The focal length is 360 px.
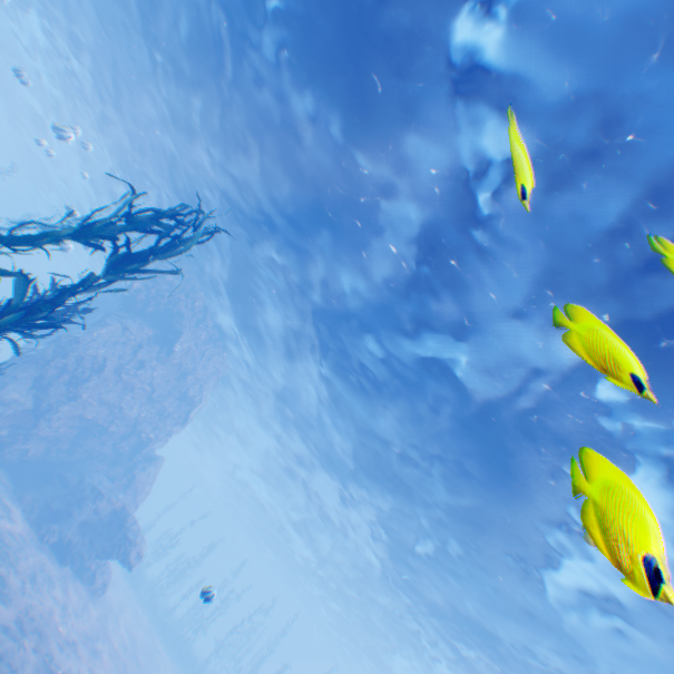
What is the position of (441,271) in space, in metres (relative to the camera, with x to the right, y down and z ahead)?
(3.03, -1.90, 10.38)

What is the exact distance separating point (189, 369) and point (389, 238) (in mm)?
17268

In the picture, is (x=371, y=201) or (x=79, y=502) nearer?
(x=371, y=201)

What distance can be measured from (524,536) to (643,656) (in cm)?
485

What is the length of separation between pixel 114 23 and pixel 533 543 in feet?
91.0

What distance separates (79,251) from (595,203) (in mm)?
53795

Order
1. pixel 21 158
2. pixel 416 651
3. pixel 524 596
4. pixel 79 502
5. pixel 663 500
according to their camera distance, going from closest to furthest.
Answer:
pixel 663 500 < pixel 524 596 < pixel 79 502 < pixel 416 651 < pixel 21 158

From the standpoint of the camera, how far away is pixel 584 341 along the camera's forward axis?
2.05 meters

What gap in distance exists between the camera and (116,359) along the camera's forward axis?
19.0 metres

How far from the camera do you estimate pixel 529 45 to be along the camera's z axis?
6838mm

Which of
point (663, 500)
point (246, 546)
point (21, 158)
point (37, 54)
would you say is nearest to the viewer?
point (663, 500)

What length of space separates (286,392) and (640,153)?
18.6 meters

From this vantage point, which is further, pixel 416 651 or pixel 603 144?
pixel 416 651

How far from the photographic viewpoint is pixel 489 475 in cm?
1288

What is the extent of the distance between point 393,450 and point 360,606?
81.1 feet

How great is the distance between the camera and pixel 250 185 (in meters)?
14.7

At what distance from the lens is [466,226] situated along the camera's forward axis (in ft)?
30.4

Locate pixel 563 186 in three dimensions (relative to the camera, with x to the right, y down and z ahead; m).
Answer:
(4.70, -3.12, 7.48)

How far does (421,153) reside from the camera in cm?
921

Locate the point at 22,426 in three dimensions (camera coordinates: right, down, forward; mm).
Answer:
(-14608, 4150, 16436)

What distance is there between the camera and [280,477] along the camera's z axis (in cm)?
3065

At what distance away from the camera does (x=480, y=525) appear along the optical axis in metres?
14.6

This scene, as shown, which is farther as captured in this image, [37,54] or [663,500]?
[37,54]
